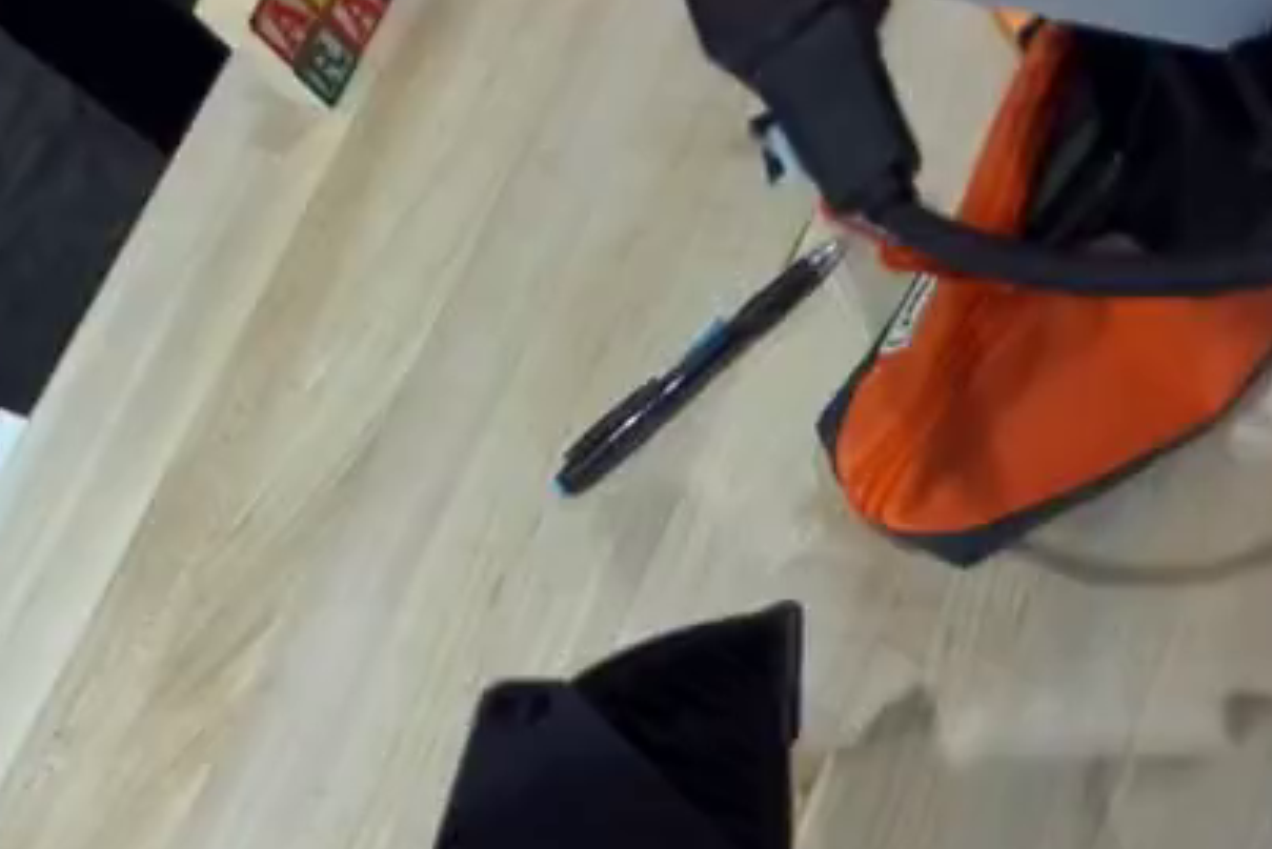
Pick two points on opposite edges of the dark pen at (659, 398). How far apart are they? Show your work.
True size ≈ 14.1 cm
Edge pixels: (556, 487), (837, 247)
Size in the image = sqrt((837 - 556)^2 + (487 - 247)^2) = 370 px
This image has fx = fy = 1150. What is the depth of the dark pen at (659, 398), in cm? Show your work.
Depth = focal length * true size / size in the image = 1150 * 14.1 / 370 = 43.8 cm
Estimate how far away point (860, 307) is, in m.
0.436
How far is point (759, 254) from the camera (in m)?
0.453
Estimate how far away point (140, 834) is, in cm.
45.1
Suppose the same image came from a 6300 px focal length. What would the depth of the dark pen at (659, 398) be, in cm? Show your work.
Depth = focal length * true size / size in the image = 6300 * 14.1 / 370 = 240.1 cm
